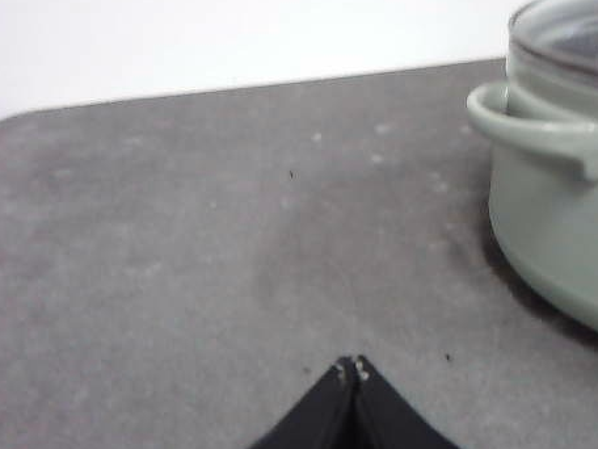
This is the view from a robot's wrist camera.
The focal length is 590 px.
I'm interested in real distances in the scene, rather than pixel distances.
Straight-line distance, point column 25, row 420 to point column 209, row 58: five hundred thirty-six millimetres.
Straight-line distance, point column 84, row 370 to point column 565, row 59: two hundred eighty-one millimetres.
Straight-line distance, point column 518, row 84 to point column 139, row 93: five hundred sixty-three millimetres.
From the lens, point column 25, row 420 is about two hundred ninety-nine millimetres away.
